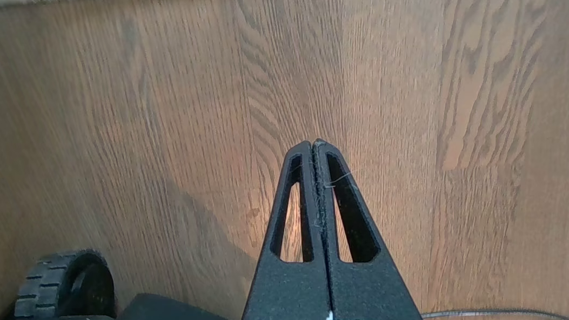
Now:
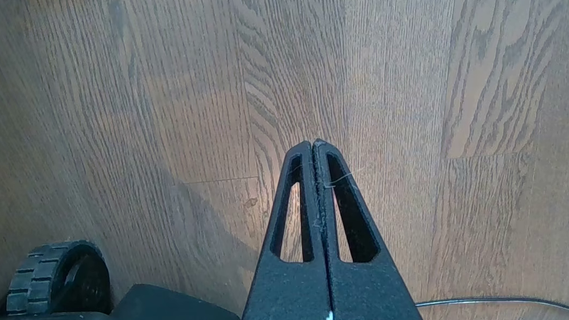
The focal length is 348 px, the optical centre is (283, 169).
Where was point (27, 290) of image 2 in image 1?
[35, 296]
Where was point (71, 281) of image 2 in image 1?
[78, 288]
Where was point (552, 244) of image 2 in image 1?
[549, 254]
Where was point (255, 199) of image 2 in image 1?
[257, 209]
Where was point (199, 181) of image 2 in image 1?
[203, 192]
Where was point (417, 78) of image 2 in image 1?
[412, 93]
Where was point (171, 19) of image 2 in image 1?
[180, 38]
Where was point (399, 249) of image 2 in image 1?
[398, 259]
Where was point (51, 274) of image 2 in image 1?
[58, 280]
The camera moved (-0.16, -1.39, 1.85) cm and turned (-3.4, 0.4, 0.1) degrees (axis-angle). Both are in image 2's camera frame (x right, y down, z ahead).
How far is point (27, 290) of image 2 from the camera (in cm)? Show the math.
Same point in image 1: (35, 296)
Lens distortion: small
Without the rotation = (35, 296) rotated by (3.4, -0.4, -0.1) degrees = (36, 274)
Parallax in y = 274 - 290 = -16 px
Pixels from centre = 274 - 169 = 105 px
Depth = (focal length · move down - pixels from centre · move ahead) / parallax = (348 · (-1.39) - 105 · 1.85) / (-16) = (-483.72 - 194.25) / (-16) = -677.97 / (-16) = 42.4 cm
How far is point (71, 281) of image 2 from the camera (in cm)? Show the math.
Same point in image 1: (78, 288)
Lens distortion: small
Without the rotation = (78, 288) rotated by (3.4, -0.4, -0.1) degrees = (79, 266)
Parallax in y = 266 - 281 = -15 px
Pixels from centre = 266 - 169 = 97 px
Depth = (focal length · move down - pixels from centre · move ahead) / parallax = (348 · (-1.39) - 97 · 1.85) / (-15) = (-483.72 - 179.45) / (-15) = -663.17 / (-15) = 44.2 cm
